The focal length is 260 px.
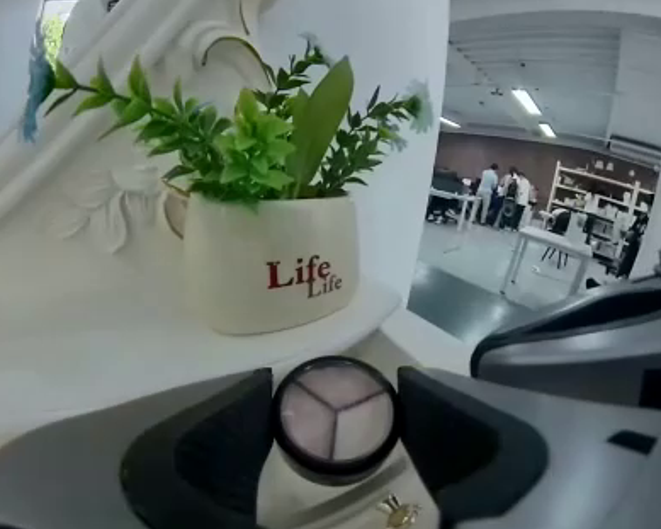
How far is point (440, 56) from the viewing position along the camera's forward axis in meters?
0.365

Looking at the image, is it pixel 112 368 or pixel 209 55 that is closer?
pixel 112 368

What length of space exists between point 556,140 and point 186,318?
5916mm

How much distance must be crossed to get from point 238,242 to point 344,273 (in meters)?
0.070

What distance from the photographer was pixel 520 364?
0.243 feet

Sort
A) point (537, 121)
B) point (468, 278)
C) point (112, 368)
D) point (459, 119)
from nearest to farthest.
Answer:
point (112, 368) → point (468, 278) → point (537, 121) → point (459, 119)

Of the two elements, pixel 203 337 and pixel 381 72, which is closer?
pixel 203 337

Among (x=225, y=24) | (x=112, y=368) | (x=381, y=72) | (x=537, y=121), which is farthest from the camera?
(x=537, y=121)

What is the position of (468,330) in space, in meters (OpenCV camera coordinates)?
(1.013, 0.504, 1.754)

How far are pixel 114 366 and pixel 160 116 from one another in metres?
0.126

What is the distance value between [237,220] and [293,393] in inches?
3.26

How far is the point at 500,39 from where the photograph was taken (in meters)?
1.826

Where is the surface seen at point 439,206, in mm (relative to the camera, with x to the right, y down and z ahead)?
(2050, -1067, 4520)

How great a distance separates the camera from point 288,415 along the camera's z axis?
0.091 metres

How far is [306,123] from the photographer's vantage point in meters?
0.140

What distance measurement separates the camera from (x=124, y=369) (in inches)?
4.29

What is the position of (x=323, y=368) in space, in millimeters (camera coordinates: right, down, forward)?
(-3, 43, 104)

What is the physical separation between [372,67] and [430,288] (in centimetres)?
222.6

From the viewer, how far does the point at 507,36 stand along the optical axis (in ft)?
5.568

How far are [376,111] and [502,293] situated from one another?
271.3 cm

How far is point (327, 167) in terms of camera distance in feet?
0.515

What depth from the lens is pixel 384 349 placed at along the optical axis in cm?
19.7
